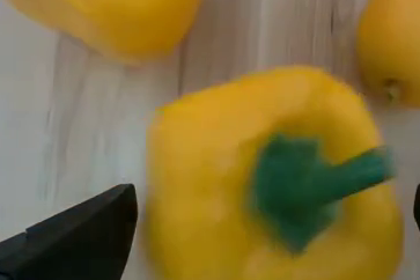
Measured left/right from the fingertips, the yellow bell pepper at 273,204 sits 0.2 centimeters left.
